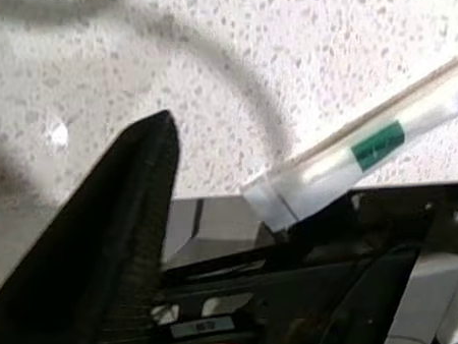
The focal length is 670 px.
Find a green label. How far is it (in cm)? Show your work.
Pixel: (381, 145)
Endpoints: (356, 160), (404, 132)
Size in pixels = √((404 − 356)² + (160 − 132)²) = 56 px
True size ≈ 2.9 cm
Depth = focal length × true size ÷ size in pixels = 670 × 2.9 ÷ 56 = 34.7 cm
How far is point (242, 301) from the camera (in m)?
0.429
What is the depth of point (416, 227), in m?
0.484
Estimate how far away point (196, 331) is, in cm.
41.4
